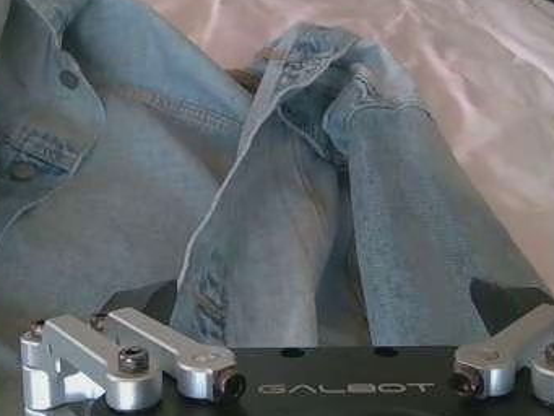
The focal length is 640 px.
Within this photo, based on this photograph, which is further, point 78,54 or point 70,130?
point 78,54

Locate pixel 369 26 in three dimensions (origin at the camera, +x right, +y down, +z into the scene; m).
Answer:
(0.152, -0.298, 1.027)

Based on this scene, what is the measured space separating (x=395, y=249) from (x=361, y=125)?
0.380 feet

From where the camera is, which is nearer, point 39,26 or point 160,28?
point 39,26

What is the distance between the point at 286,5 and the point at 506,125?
370 mm

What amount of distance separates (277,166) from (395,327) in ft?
0.52

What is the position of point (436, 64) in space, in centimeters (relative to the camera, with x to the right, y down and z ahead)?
(25.5, -23.1, 100.2)

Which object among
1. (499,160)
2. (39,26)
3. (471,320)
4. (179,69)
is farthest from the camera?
(499,160)

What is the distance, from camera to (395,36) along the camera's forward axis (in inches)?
41.57

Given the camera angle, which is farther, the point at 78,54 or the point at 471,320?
the point at 78,54

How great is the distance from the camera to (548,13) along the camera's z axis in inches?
57.29

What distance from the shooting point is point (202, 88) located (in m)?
0.54

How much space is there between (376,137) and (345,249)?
0.08 m

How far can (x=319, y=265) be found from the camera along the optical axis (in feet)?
1.27

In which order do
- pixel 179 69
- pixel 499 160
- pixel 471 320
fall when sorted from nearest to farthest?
pixel 471 320, pixel 179 69, pixel 499 160

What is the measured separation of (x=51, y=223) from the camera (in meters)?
0.42

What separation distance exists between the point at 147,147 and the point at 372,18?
0.73 metres

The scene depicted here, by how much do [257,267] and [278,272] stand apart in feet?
0.04

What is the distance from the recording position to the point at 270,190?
432 mm

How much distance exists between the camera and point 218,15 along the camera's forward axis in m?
0.81

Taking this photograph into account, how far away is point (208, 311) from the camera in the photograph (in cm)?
33.6

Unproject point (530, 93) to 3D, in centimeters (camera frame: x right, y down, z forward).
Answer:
(41.3, -18.7, 101.9)

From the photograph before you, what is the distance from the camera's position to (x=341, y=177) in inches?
19.97
